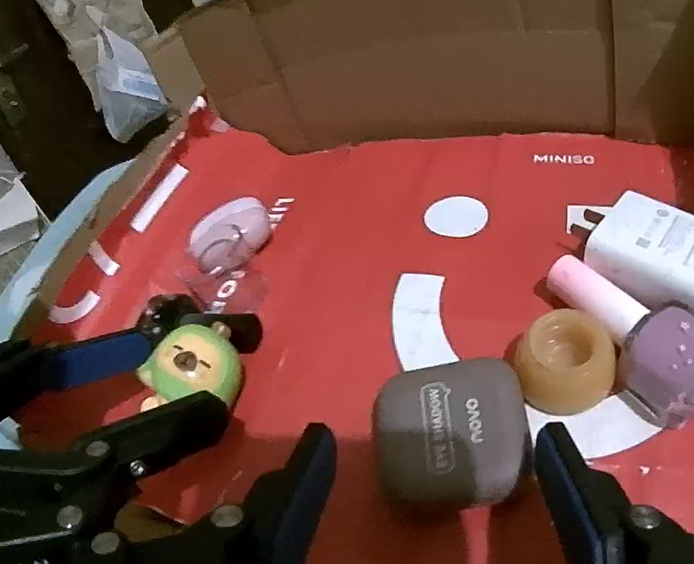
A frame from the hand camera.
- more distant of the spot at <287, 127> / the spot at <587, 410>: The spot at <287, 127>
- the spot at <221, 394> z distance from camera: 170 millimeters
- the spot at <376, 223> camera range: 236 millimeters
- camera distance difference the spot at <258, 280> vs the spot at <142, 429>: 122 millimeters
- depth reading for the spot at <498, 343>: 161 millimeters
